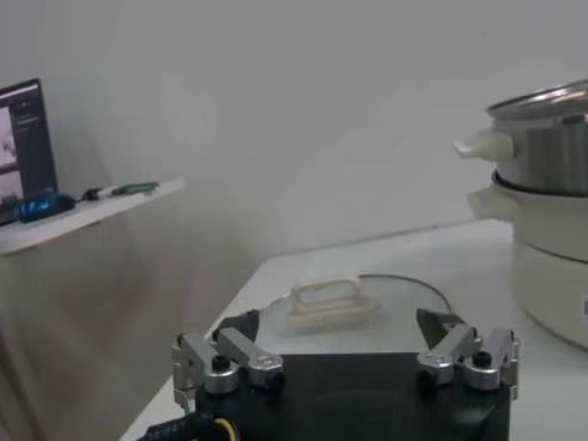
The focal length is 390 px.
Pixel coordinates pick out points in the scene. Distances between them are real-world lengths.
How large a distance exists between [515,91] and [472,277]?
0.358m

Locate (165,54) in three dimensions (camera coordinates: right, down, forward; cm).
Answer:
(-25.0, -32.5, 78.8)

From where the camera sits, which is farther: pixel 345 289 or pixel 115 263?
pixel 115 263

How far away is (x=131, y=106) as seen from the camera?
0.834 metres

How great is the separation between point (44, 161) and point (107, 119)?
0.151 metres

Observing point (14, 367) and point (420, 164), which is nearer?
point (420, 164)

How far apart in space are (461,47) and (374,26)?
0.510 ft

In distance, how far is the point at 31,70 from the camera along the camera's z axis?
861 millimetres

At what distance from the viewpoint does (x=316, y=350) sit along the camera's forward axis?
1.493 feet

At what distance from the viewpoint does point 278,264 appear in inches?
31.45

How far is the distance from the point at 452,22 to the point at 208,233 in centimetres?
62.3

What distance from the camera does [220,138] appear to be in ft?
2.655

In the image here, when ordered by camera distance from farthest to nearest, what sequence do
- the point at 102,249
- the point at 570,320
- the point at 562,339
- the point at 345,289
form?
the point at 102,249, the point at 345,289, the point at 562,339, the point at 570,320

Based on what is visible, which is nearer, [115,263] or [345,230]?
[345,230]

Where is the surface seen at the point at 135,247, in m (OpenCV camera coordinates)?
(-0.361, 0.062, 0.924)

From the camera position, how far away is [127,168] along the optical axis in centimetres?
87.5

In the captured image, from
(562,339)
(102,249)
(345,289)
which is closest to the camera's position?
(562,339)

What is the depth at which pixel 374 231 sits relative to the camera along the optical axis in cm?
78.9

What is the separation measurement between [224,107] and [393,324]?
1.772 feet

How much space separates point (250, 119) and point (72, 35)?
404mm

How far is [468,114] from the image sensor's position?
68.8 centimetres

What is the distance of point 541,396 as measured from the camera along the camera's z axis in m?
0.302

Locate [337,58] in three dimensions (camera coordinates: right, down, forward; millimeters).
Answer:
(79, -295, 715)
